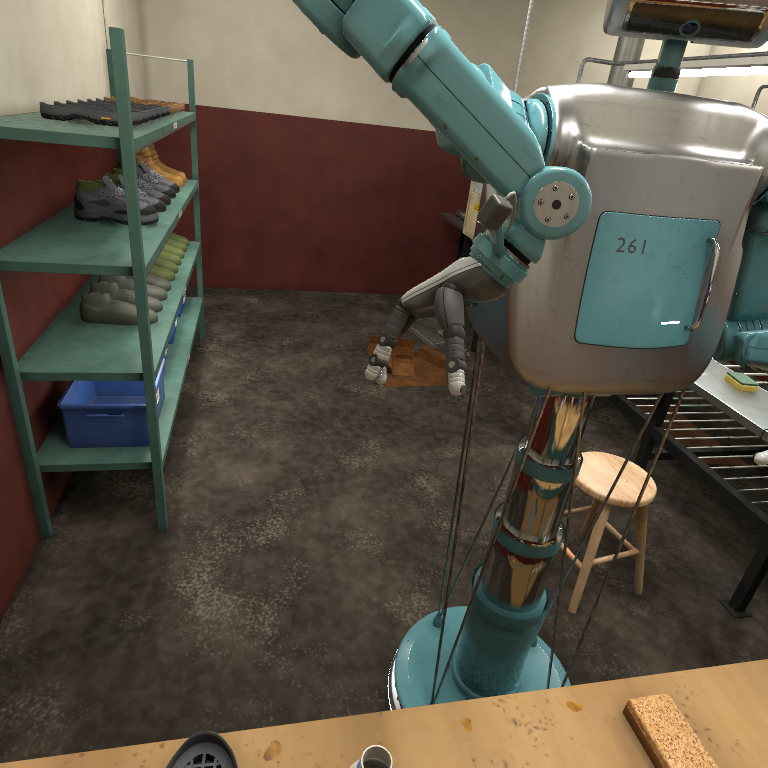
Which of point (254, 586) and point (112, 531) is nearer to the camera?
point (254, 586)

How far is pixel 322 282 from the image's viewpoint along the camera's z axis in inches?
187.59

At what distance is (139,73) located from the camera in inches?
143.84

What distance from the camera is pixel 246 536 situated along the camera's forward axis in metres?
2.094

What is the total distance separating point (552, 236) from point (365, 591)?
1652 mm

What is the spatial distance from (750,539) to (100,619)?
2558 mm

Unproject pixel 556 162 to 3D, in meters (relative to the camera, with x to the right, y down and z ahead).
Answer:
(0.230, -0.296, 0.741)

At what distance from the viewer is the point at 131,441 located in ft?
6.574

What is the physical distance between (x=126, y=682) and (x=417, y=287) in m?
1.531

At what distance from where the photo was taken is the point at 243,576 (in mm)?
1922

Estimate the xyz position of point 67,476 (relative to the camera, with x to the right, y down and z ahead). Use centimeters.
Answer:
(-128.6, 37.6, 225.4)

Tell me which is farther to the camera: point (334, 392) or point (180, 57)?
point (180, 57)

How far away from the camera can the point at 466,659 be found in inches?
50.99

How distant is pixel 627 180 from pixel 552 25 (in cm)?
433.5

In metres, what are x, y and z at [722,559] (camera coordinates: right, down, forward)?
(1.384, 0.717, 2.268)

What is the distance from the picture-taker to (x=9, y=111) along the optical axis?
1719mm

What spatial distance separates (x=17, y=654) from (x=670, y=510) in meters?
2.541

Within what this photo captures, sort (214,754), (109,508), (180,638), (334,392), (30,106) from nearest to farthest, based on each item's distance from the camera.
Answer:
(214,754), (180,638), (30,106), (109,508), (334,392)

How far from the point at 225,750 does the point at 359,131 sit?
4345 millimetres

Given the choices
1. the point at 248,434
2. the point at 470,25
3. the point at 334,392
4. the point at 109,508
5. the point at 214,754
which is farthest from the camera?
the point at 470,25

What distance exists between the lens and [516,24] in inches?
163.31

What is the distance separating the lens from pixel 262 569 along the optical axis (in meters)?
1.959

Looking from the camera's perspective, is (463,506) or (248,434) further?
(248,434)
